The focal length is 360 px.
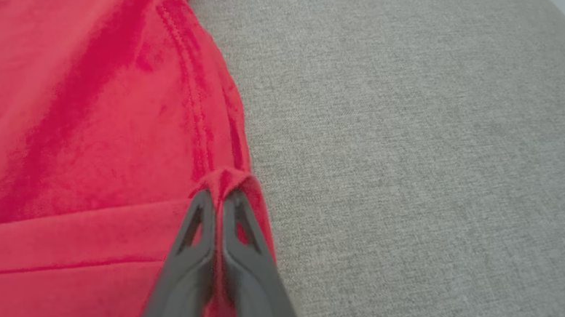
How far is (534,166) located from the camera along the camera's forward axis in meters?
0.191

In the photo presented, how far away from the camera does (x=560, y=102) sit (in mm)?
222

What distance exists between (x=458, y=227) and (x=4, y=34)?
26.3cm

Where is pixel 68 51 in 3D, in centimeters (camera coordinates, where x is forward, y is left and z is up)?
(17.3, 10.8, 5.5)

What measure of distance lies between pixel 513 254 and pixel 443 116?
7.5 cm

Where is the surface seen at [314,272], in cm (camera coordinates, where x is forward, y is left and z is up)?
(14.4, -1.3, -4.6)

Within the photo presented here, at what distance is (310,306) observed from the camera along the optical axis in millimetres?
137

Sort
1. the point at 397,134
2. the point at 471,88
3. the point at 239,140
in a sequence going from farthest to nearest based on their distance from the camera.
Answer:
the point at 471,88, the point at 397,134, the point at 239,140

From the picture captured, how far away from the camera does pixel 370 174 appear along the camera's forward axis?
0.568 ft

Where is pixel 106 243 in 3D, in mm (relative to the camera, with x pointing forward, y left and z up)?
(121, 64, -31)

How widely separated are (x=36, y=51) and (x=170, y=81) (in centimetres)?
8.1

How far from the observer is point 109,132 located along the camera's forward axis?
0.165 meters

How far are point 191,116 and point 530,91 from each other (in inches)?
7.49

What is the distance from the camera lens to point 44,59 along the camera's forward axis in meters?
0.180

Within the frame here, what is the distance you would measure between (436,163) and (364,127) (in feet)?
0.123

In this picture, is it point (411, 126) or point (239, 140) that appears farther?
point (411, 126)

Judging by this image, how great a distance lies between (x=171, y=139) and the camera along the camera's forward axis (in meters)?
0.164

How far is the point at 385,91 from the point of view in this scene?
0.669 ft

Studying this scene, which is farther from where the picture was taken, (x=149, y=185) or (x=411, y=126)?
(x=411, y=126)

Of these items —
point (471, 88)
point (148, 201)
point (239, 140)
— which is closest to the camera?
point (148, 201)

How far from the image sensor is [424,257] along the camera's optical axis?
155 mm

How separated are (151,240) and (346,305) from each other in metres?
0.079

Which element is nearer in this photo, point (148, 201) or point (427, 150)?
point (148, 201)
